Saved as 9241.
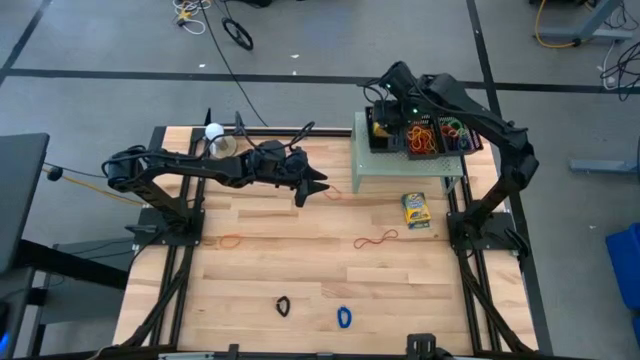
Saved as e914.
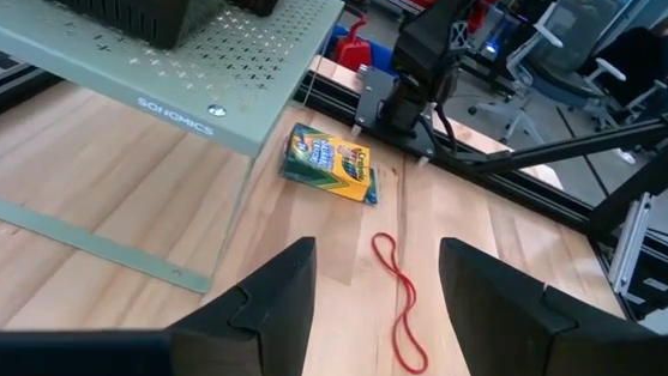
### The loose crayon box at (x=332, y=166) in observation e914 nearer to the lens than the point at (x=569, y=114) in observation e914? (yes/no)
yes

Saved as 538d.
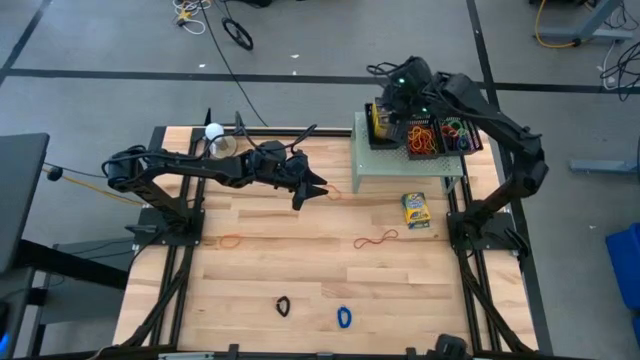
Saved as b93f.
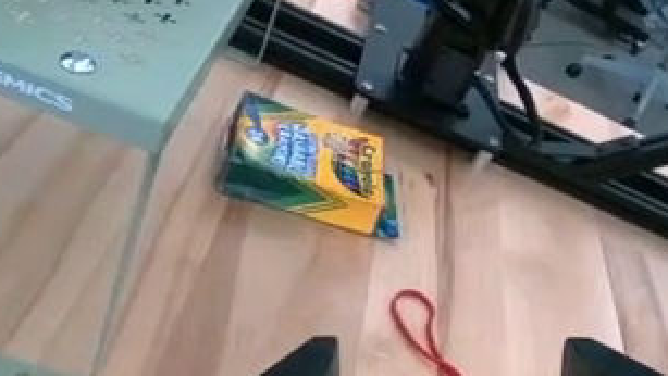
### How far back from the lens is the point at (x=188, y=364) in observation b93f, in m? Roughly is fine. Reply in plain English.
Approximately 0.3 meters.

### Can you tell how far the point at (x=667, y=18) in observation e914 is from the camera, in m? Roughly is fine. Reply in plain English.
Depth: 3.1 meters.

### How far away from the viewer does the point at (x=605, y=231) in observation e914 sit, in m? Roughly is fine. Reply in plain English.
It's roughly 0.6 meters from the lens.

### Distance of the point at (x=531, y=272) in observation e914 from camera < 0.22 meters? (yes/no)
no

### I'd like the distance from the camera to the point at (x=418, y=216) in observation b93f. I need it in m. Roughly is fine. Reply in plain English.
0.5 meters from the camera.

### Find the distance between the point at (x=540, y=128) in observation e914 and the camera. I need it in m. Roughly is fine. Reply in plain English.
Close to 3.1 meters.

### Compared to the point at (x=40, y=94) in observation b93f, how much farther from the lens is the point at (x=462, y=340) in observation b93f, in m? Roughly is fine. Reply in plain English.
0.2 meters farther.

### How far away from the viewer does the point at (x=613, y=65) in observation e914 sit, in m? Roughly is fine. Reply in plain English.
Around 2.9 meters.

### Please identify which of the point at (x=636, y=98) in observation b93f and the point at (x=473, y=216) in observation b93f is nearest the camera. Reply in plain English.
The point at (x=473, y=216) in observation b93f, I think.

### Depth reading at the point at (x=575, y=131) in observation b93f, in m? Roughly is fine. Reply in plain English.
0.7 meters or so.

